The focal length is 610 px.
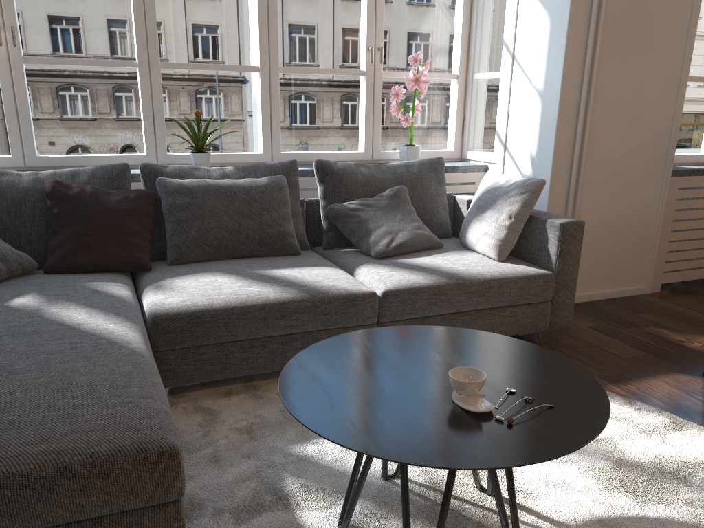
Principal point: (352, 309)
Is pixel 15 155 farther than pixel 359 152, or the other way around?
pixel 359 152

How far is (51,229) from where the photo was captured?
8.96 feet

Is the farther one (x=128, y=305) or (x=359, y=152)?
(x=359, y=152)

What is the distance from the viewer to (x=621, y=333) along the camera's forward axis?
334 cm

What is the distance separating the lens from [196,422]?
7.57ft

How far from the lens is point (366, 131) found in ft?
13.1

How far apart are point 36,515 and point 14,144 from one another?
102 inches

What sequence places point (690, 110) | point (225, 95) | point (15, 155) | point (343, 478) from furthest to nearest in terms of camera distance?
point (225, 95)
point (690, 110)
point (15, 155)
point (343, 478)

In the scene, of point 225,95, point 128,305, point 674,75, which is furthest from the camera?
point 225,95

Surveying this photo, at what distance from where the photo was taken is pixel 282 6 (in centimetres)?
4913

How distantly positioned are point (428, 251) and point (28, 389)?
82.3 inches

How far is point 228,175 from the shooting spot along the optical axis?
315 centimetres

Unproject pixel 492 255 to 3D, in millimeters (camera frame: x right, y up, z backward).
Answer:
(710, 274, -3071)

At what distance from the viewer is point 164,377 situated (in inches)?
93.1

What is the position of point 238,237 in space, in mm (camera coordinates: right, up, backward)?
(-552, 352, -2966)

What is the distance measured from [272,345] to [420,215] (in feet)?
4.56

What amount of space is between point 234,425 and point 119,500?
0.91 m

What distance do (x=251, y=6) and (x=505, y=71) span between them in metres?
24.5

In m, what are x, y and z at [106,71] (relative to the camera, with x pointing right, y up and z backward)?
(-21.01, 20.33, -51.97)

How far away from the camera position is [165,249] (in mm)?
2985

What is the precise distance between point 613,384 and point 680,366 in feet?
1.50

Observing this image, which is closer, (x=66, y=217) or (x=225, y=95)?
(x=66, y=217)

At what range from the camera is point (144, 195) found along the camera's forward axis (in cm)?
289
